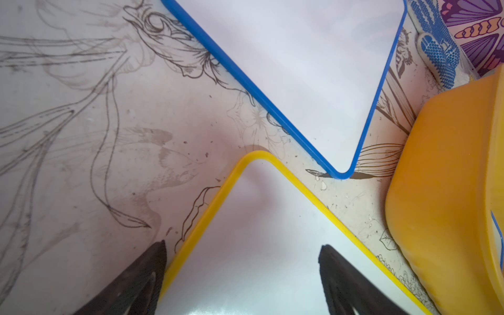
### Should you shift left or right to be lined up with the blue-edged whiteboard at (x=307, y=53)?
Right

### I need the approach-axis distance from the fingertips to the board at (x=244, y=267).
0.7 cm

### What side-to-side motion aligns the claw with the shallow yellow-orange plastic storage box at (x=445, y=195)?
16.0 cm to the right

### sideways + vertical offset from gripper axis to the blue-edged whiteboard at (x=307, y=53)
5.5 cm to the right; 9.2 cm up

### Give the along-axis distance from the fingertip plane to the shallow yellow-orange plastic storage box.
4.8 cm

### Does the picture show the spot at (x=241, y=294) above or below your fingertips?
Below

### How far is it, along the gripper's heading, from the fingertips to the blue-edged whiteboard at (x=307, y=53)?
11.0 cm

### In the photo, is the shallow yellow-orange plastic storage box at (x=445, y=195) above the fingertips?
Yes

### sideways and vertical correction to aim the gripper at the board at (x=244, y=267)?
0.0 cm to the right; 2.2 cm down

